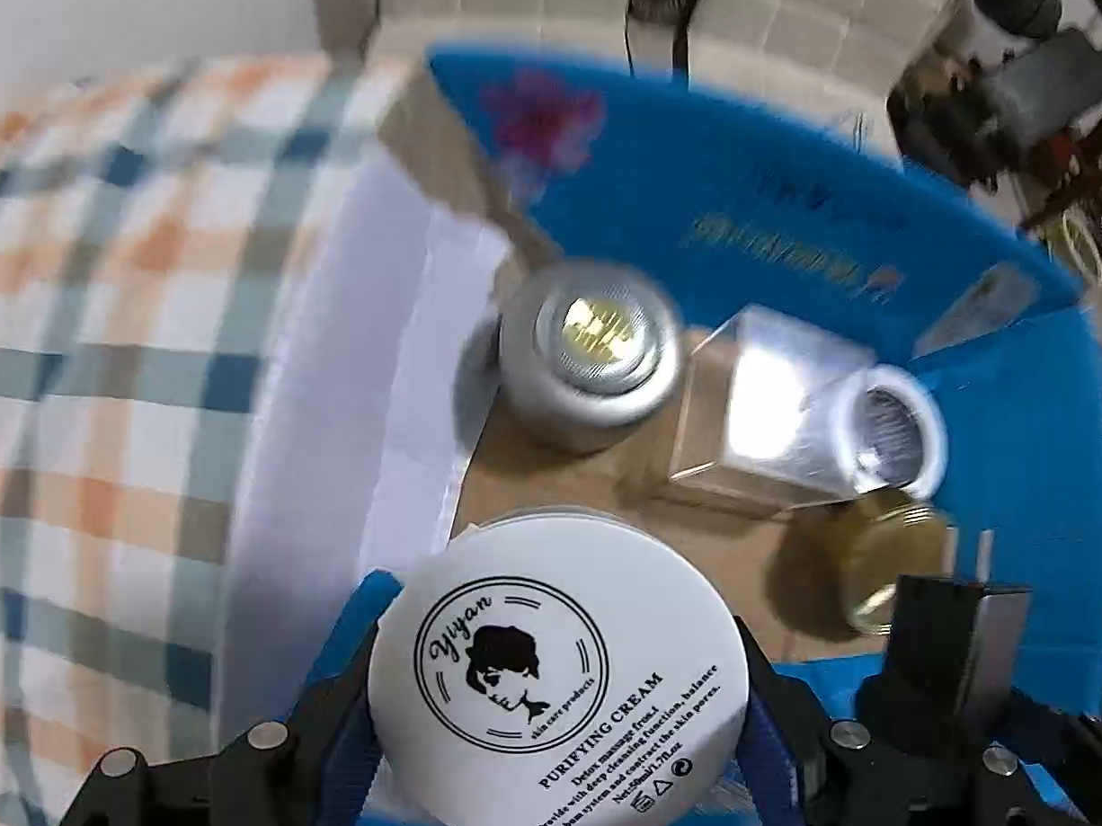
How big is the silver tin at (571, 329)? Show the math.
Physical span ≈ 6.8 cm
Endpoints: (529, 277), (643, 419)
Span in pixels = sqrt((643 - 529)^2 + (419 - 277)^2) = 182 px
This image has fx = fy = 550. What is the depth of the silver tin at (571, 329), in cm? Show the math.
Distance from the camera = focal length * physical span / span in pixels = 550 * 6.8 / 182 = 20.5 cm
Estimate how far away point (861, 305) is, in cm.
23.2
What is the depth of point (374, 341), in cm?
18.0
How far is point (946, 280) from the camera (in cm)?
20.3
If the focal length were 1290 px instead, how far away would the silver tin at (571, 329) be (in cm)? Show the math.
Distance from the camera = focal length * physical span / span in pixels = 1290 * 6.8 / 182 = 48.2 cm
